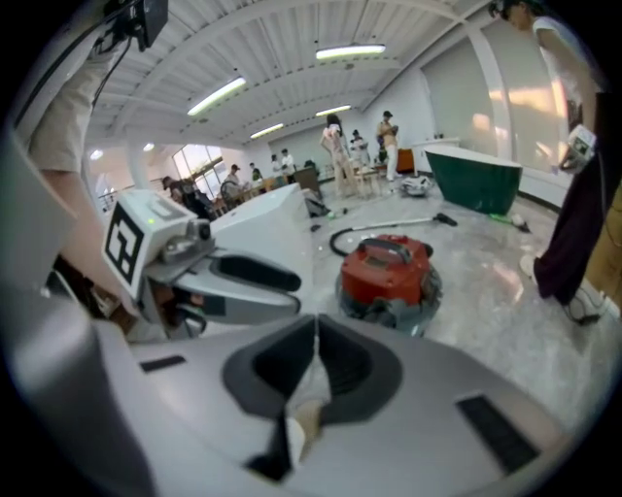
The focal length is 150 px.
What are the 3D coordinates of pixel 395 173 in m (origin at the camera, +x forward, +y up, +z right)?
(3.272, 1.844, 2.063)

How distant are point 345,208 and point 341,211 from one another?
105mm

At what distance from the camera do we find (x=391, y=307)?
268 millimetres

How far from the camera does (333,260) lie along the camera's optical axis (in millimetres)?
1147

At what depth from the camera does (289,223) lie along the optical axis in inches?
32.53

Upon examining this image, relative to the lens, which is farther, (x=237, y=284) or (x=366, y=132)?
(x=366, y=132)

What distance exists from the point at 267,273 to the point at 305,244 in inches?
41.94

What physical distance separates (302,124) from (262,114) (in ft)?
7.39

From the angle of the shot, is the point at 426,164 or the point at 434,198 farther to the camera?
the point at 426,164

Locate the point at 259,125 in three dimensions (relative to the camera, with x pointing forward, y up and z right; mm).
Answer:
(4218, 4306, -2022)

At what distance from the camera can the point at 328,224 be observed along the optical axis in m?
1.83

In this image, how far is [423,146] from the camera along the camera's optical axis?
7.611 ft

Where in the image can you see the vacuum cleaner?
(389, 273)

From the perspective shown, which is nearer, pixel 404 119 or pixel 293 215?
pixel 293 215

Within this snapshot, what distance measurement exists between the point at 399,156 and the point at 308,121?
4248 mm

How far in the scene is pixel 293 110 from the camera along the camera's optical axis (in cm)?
384.9

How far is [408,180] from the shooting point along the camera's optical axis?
188.9 cm

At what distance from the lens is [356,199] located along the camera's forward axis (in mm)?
2471
